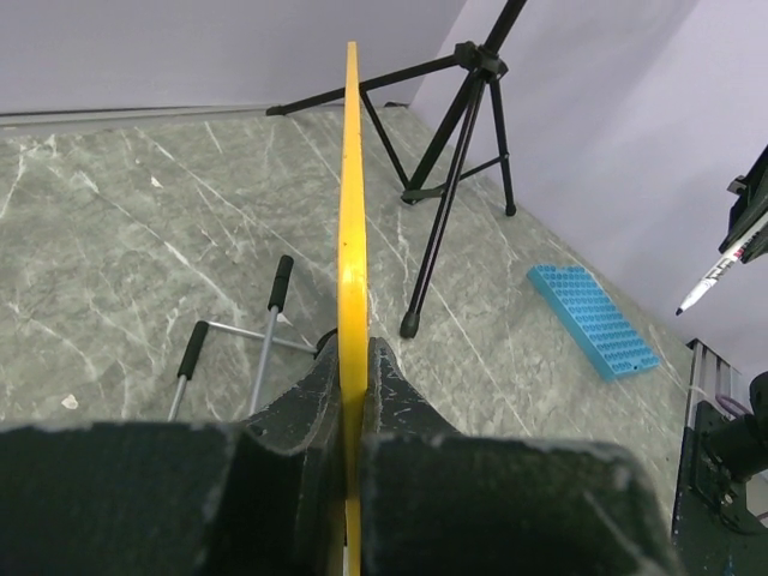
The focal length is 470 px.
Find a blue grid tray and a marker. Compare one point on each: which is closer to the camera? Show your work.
Blue grid tray: pixel (609, 341), depth: about 64.2 cm
Marker: pixel (732, 255), depth: about 34.6 cm
Depths: 34.6 < 64.2
Answer: marker
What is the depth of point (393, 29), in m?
0.781
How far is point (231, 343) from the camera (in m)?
0.390
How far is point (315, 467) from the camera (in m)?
0.054
